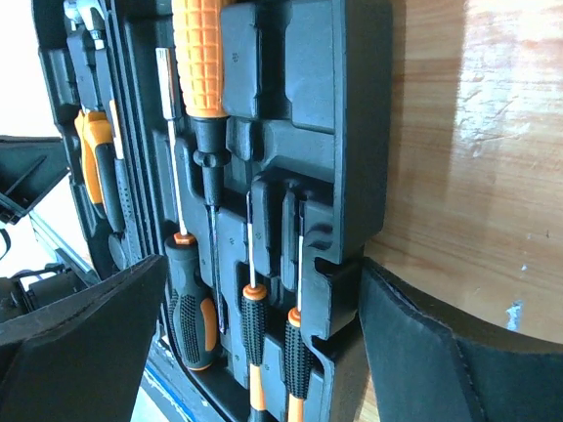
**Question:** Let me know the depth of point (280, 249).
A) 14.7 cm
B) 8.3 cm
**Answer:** A

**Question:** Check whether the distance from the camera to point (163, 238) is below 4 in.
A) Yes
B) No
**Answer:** B

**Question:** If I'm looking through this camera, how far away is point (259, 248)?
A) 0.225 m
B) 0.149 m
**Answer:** B

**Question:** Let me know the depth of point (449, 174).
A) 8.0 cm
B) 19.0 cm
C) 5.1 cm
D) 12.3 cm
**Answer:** D

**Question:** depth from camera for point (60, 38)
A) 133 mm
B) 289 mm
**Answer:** B

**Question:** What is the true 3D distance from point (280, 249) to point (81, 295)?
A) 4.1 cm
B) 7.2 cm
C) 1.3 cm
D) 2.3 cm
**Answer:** B

